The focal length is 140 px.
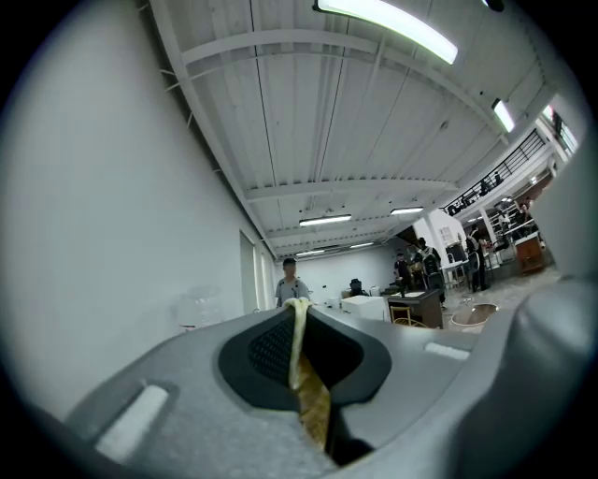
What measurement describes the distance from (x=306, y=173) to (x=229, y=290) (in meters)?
1.91

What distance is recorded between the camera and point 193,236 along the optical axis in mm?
1009

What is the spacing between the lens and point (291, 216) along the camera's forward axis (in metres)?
3.22

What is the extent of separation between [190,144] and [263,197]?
1276 mm

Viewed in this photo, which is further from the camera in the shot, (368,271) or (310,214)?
(368,271)

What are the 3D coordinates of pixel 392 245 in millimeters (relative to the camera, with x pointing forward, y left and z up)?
(5326, -4231, -441)

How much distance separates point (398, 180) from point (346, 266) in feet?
12.56

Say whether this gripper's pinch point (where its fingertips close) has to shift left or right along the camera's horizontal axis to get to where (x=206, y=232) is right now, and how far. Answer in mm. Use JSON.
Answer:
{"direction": "left", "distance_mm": 856}

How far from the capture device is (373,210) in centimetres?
347.9

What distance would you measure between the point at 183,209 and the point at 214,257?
582mm

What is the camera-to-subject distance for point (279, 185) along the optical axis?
217.2cm

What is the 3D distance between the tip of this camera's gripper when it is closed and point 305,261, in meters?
5.47

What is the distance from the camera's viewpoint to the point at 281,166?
181.3 cm

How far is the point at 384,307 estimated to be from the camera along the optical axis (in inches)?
112.10

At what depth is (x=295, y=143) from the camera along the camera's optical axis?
150.5 cm

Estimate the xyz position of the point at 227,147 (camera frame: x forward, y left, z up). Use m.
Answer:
(1.361, 0.769, 1.008)

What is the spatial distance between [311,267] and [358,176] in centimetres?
398.3

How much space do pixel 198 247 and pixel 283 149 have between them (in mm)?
1434

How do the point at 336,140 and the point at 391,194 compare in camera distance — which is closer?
the point at 336,140

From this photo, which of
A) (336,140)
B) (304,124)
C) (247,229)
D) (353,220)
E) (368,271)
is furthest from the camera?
(368,271)

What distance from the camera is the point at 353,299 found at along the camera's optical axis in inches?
142.32

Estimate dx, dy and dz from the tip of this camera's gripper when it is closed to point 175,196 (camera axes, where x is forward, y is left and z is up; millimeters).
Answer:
(701, 868, 330)

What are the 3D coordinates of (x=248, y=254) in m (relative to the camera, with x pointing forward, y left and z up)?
(2.966, 1.023, -0.428)

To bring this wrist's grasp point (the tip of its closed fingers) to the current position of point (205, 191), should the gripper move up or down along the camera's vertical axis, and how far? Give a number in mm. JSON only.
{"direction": "up", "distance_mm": 501}

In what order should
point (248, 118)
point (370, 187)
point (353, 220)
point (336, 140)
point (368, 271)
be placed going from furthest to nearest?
point (368, 271)
point (353, 220)
point (370, 187)
point (336, 140)
point (248, 118)

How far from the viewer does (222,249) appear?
4.975 ft

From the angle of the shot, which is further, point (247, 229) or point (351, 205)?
point (351, 205)
